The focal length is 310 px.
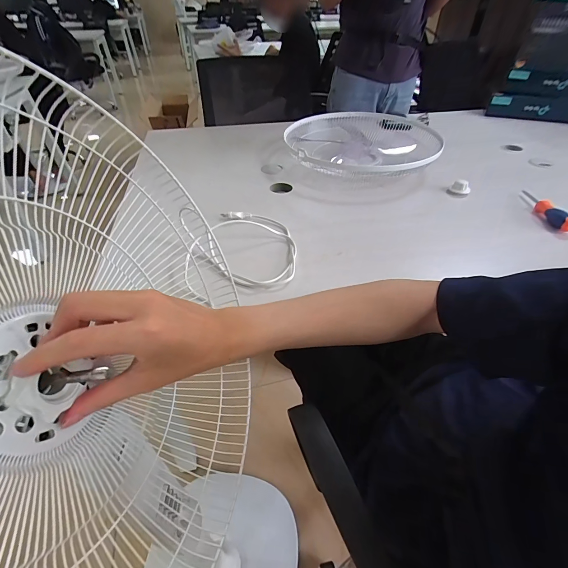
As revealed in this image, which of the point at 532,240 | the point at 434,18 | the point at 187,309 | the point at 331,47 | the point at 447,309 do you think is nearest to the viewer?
the point at 187,309

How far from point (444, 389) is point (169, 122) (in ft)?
5.86

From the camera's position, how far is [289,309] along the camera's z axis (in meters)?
0.33

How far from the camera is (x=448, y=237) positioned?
0.67m

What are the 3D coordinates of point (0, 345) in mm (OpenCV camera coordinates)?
(-195, 43, 217)

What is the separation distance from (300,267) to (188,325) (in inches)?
13.69

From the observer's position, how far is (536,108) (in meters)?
1.10

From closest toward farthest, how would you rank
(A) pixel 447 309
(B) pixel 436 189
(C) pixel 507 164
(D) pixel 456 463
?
(A) pixel 447 309, (D) pixel 456 463, (B) pixel 436 189, (C) pixel 507 164

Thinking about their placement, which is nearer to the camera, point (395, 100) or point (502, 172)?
point (502, 172)

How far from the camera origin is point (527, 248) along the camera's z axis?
0.63 metres

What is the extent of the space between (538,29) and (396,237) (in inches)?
36.88

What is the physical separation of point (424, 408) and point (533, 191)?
2.067ft

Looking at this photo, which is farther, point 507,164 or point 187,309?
point 507,164

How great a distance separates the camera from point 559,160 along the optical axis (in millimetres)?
876

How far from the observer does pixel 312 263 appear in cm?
59.2

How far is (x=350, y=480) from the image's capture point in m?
0.46

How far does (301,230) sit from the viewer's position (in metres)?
0.67

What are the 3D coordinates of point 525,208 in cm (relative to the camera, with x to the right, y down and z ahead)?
(55.0, -17.2, 71.5)

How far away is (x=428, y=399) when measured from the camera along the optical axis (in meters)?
0.53

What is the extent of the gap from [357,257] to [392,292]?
0.28 meters

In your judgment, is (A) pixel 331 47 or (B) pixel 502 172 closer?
(B) pixel 502 172

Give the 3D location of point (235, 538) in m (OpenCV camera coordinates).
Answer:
(-0.131, 0.681, 0.841)

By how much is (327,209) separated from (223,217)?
0.24m
